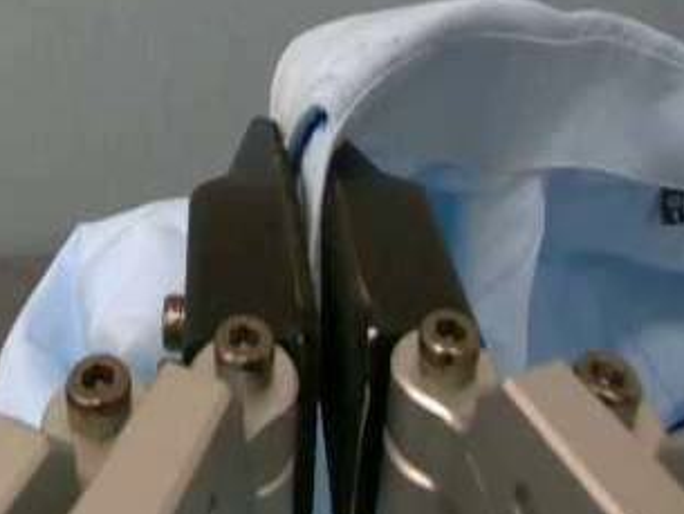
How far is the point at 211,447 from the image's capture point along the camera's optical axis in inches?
3.02

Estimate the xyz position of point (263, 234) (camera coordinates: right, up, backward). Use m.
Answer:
(-0.012, 0.003, -0.112)

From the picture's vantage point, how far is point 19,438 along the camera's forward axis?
0.242 ft

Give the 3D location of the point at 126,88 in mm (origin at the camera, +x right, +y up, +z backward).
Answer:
(-148, 86, -476)

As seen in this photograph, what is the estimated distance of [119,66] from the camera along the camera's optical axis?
18.39 inches

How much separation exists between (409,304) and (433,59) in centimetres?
5.9

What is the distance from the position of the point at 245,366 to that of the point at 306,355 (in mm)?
10

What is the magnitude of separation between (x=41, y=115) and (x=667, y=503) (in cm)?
47.2

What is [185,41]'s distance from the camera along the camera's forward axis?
0.47 meters

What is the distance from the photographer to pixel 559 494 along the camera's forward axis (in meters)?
0.08

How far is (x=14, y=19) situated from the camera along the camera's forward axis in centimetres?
43.6

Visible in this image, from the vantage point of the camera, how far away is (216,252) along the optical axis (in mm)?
108

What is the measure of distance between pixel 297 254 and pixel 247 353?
0.02m

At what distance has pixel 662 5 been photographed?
21.08 inches

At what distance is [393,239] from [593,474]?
0.147 ft

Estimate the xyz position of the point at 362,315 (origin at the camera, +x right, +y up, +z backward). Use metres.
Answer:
(0.002, -0.006, -0.100)

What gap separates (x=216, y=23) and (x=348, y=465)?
1.299 ft

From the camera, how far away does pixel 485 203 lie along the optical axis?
177 mm
